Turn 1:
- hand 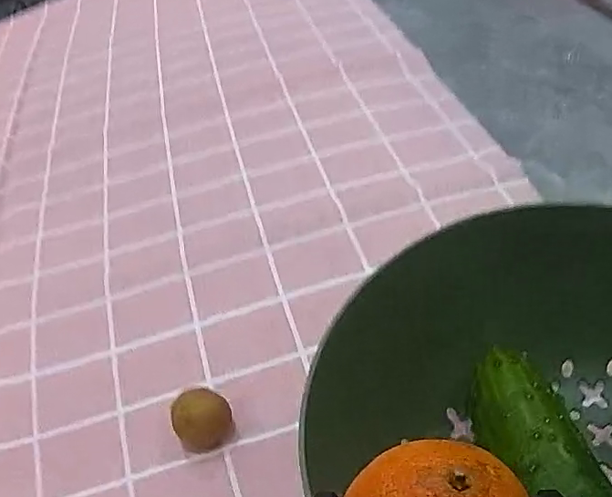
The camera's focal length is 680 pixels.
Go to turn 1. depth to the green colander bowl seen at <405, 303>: 0.250 metres
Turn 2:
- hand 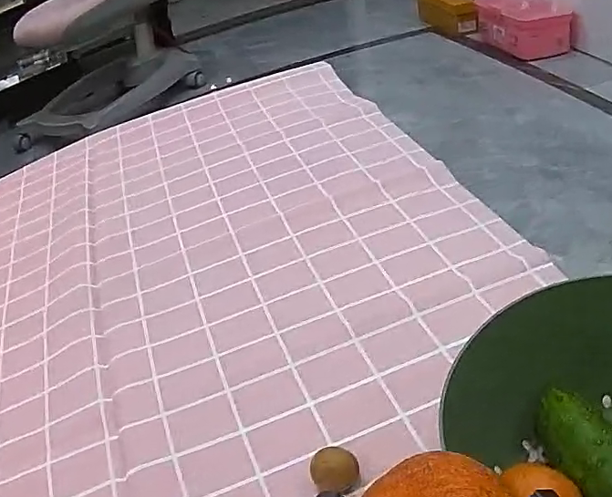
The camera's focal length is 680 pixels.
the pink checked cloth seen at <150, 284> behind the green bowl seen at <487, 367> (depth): 0.252 metres
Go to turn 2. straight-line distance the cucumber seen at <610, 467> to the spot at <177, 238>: 0.453 metres
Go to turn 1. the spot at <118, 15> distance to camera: 0.712 metres
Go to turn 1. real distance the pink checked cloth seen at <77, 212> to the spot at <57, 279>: 0.063 metres
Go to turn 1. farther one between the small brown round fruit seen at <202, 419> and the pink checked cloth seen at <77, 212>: The pink checked cloth
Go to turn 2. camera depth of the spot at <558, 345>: 0.353 metres
